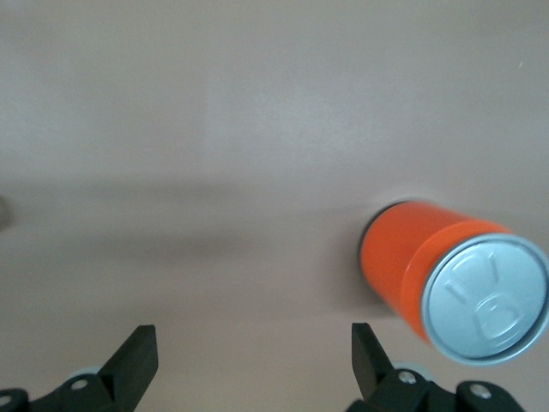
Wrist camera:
what sideways move puts the gripper in line with the grey pull-tab lid? Answer in millimetres. No need to be exact.
Answer: right: 258
